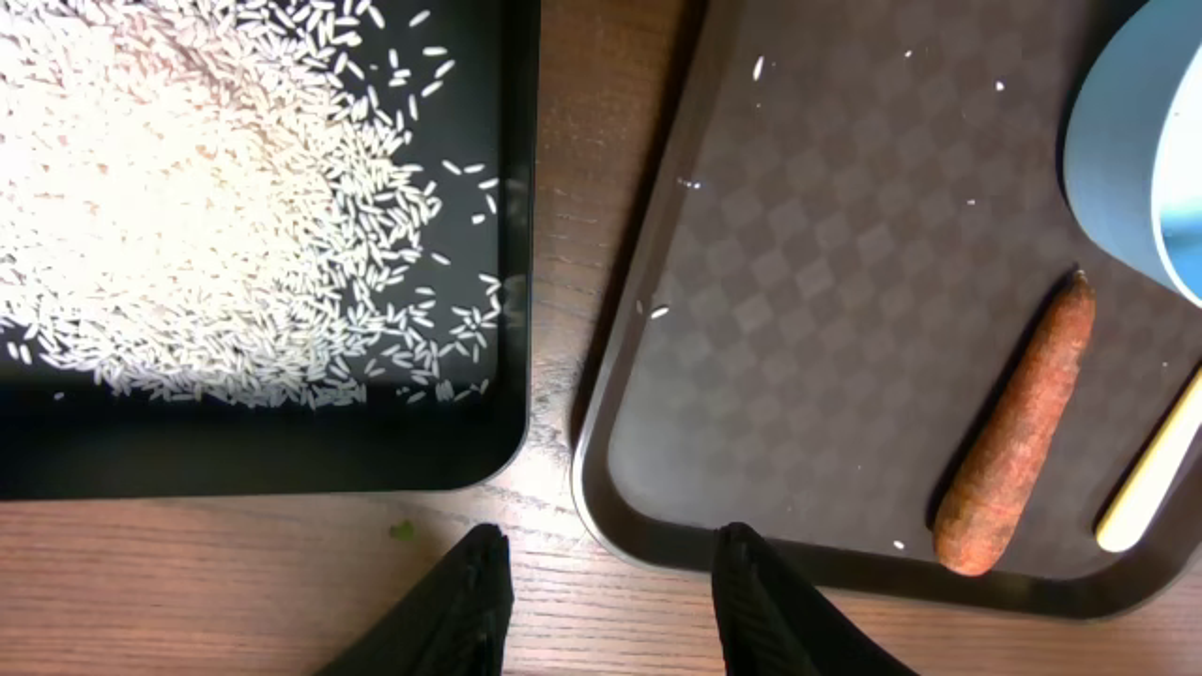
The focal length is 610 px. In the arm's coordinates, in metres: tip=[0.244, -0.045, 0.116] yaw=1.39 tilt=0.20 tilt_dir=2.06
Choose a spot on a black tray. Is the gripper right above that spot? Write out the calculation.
Black tray: pixel (94, 444)
Where the gripper would land: (545, 316)
Error right in the image ~ -0.145 m
Error up in the image ~ -0.033 m
Image right, in the arm's axes = (cos(yaw), sin(yaw)) = (cos(1.39), sin(1.39)) = (0.180, 0.984)
Image up, in the arm's axes = (-sin(yaw), cos(yaw)) = (-0.984, 0.180)
Move = error right * image right + error up * image up = -0.145 * (0.180, 0.984) + (-0.033) * (-0.984, 0.180) = (0.006, -0.149) m
New position = tip + move = (0.244, -0.045) + (0.006, -0.149) = (0.250, -0.194) m
Distance to move = sqrt(0.006**2 + (-0.149)**2) = 0.149 m
Lined up (within 0.02 m)? 0.149 >= 0.02, so no
